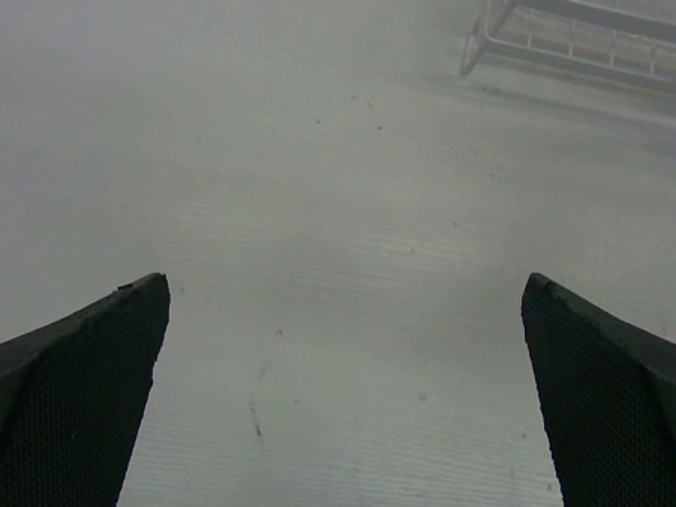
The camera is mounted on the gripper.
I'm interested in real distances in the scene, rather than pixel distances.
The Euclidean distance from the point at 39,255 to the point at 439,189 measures 0.239 m.
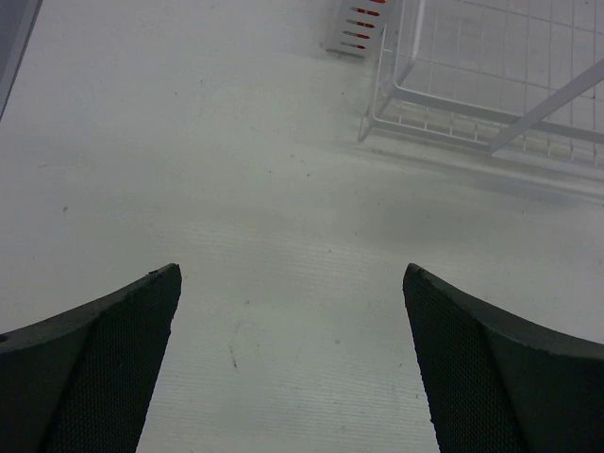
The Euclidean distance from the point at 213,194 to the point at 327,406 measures 0.225 m.
